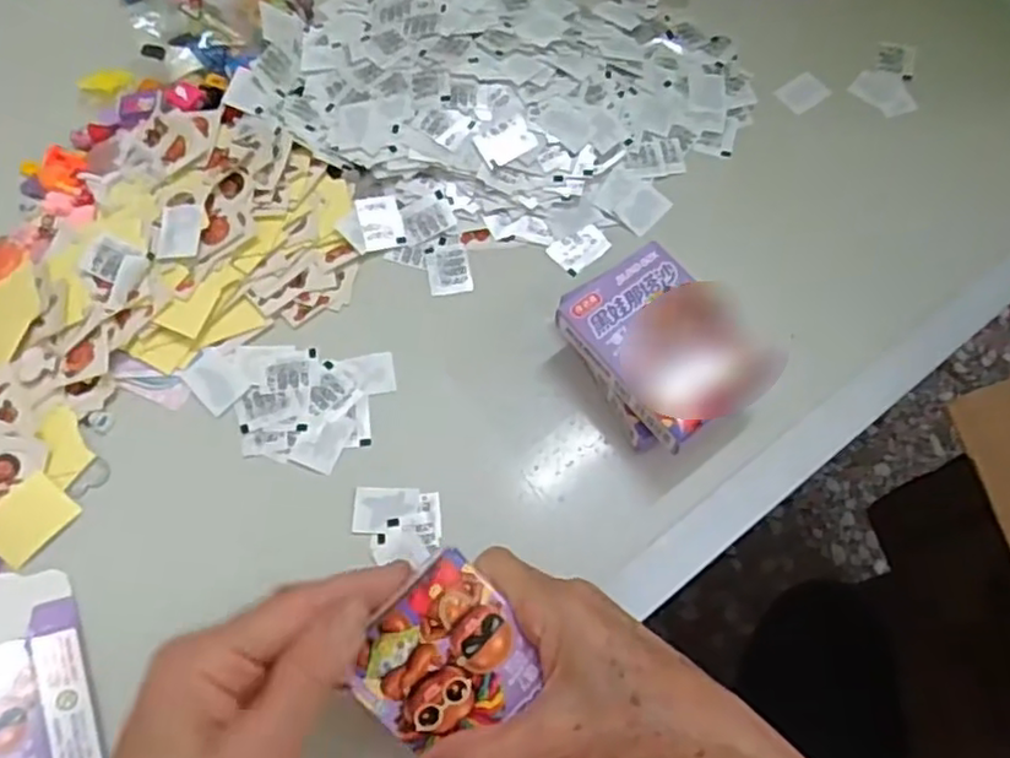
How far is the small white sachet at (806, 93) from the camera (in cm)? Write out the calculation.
Edge pixels: (785, 106), (820, 81)
Actual span ≈ 2.8 cm
Apparent span = √((820 − 785)² + (106 − 81)²) = 43 px
Focal length ≈ 760 px
Distance = focal length × actual span ÷ apparent span = 760 × 2.8 ÷ 43 = 49.5 cm
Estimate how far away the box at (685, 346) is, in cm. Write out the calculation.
Edge pixels: (606, 271), (734, 413)
Actual span ≈ 10.0 cm
Apparent span = √((734 − 606)² + (413 − 271)²) = 191 px
Distance = focal length × actual span ÷ apparent span = 760 × 10.0 ÷ 191 = 39.8 cm
